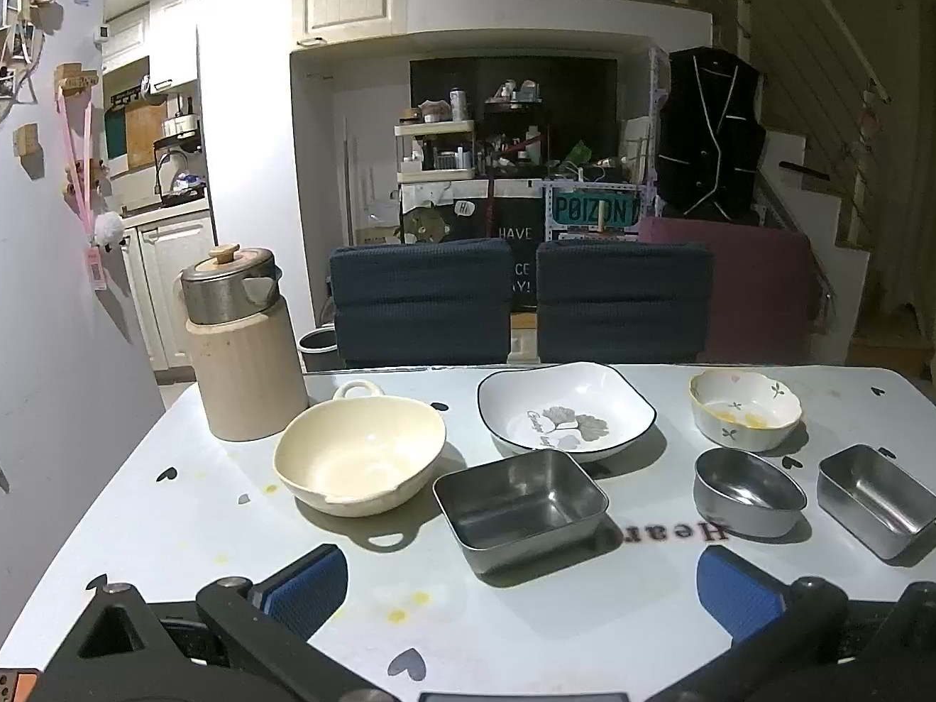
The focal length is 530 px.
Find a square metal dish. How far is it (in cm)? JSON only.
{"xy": [521, 507], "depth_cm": 52.4}
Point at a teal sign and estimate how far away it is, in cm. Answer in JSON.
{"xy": [590, 209], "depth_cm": 208.1}
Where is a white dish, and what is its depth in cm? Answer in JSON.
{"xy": [566, 412], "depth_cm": 68.3}
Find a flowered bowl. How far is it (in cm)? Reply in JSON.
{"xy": [746, 407], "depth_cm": 68.0}
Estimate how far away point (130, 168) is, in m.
2.172
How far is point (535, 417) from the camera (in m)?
0.670
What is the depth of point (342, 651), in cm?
37.2
